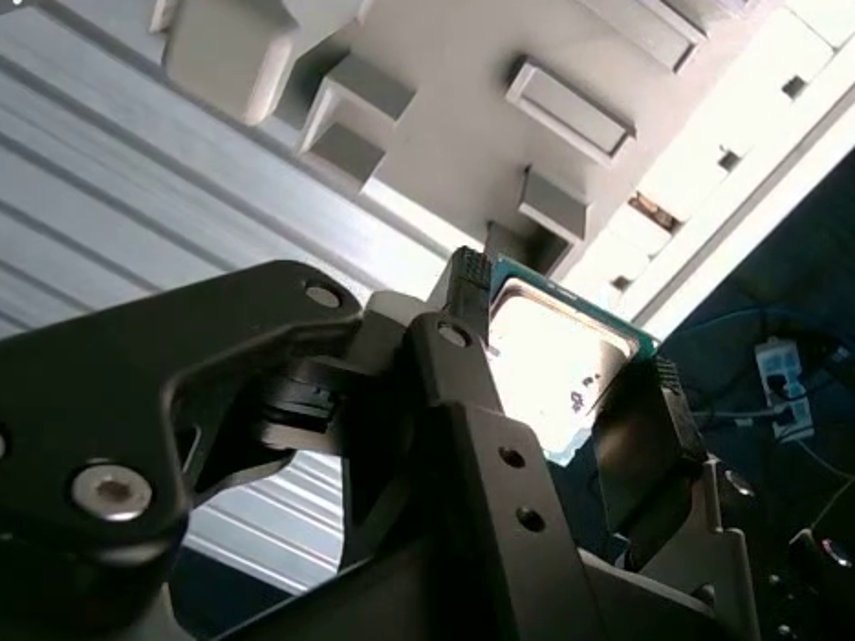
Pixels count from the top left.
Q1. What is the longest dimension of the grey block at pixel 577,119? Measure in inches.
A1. 2.2

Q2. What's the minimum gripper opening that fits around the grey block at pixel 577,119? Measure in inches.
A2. 0.7

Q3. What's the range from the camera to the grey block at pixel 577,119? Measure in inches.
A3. 12.3

